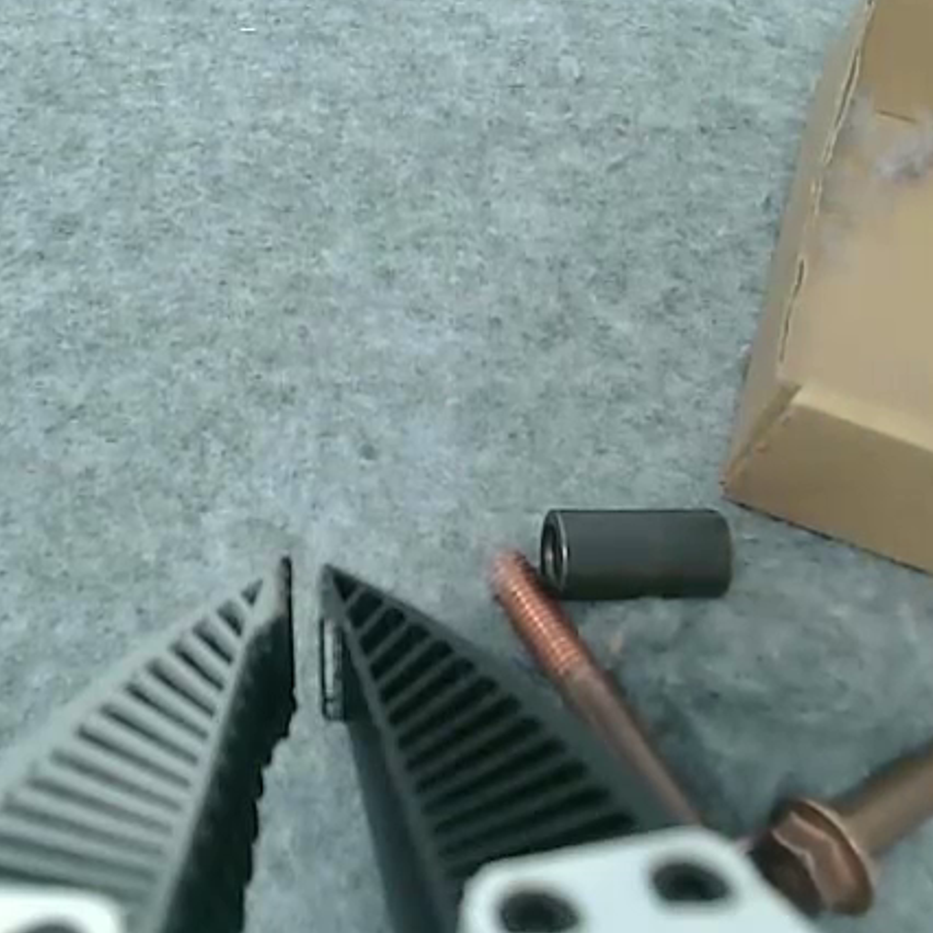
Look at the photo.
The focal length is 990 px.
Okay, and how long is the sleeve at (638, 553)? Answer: Best guess, 3.7 cm.
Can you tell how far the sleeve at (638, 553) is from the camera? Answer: Maybe 18.7 cm.
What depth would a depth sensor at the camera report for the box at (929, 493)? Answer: Roughly 18.7 cm from the viewpoint.
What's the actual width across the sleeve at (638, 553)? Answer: My estimate is 1.7 cm.
